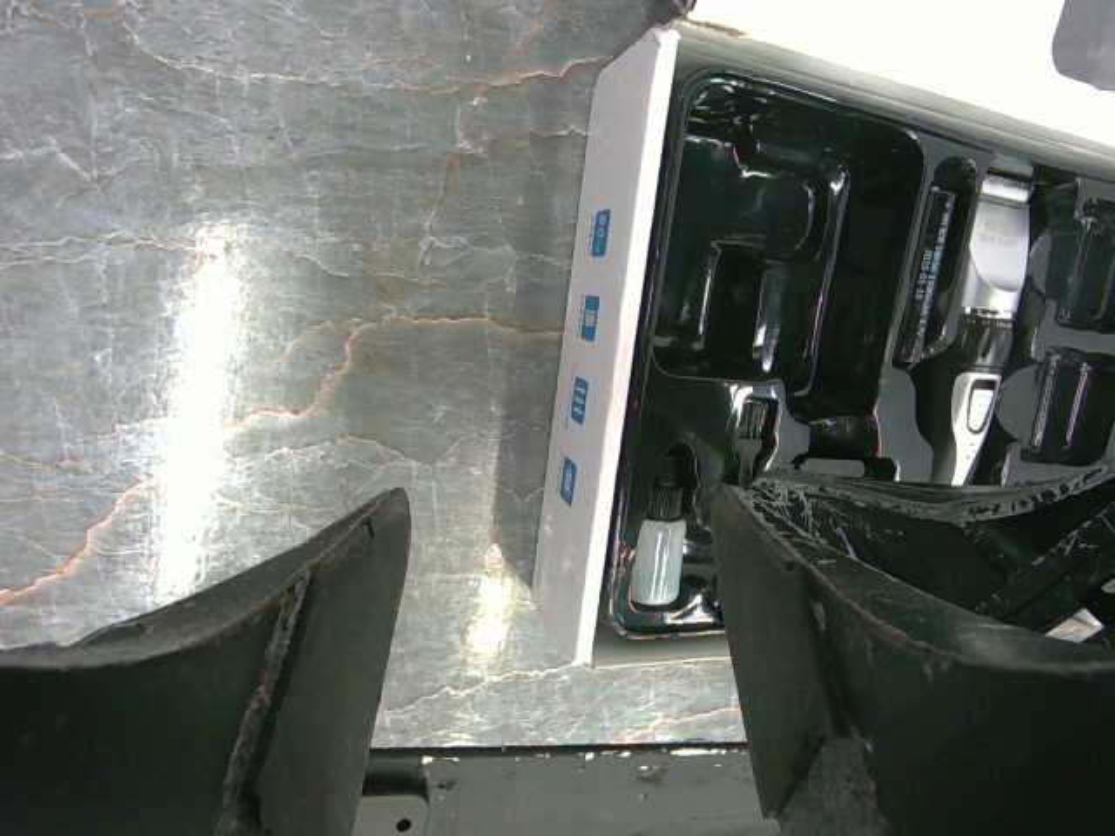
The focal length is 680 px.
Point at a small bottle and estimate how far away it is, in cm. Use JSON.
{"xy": [655, 579], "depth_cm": 24.5}
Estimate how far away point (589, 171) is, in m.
0.249
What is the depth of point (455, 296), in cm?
25.4
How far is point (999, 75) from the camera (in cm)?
23.6
